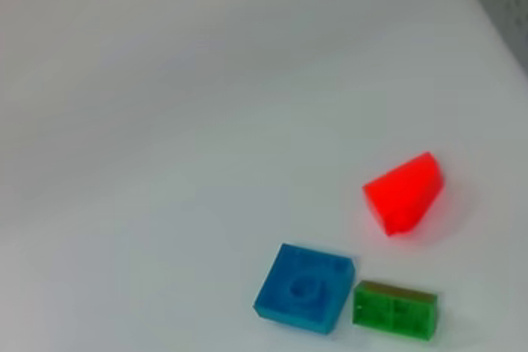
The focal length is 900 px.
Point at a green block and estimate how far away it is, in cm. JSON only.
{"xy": [388, 309], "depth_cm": 34.7}
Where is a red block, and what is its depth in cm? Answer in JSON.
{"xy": [401, 197], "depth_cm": 36.7}
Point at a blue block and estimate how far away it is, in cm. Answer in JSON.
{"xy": [306, 288], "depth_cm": 36.2}
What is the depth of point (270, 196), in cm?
40.3
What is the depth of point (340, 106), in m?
0.421
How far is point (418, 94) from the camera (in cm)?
41.2
